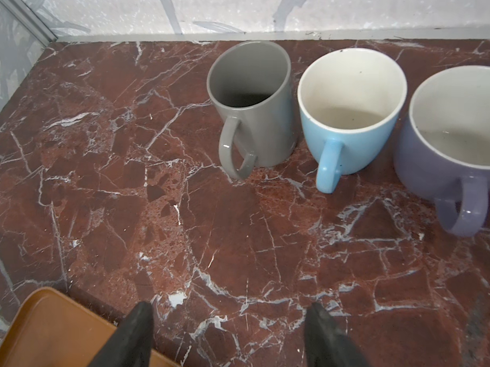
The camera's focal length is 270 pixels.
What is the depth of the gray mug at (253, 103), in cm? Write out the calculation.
Actual span ≈ 12.9 cm
Edge pixels: (243, 42), (264, 166)
Span in pixels = √((264 − 243)² + (166 − 42)²) = 126 px
Depth = focal length × actual span / span in pixels = 270 × 12.9 / 126 = 27.6 cm
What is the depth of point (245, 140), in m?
0.282
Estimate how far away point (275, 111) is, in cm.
24.5
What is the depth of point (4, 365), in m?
0.322
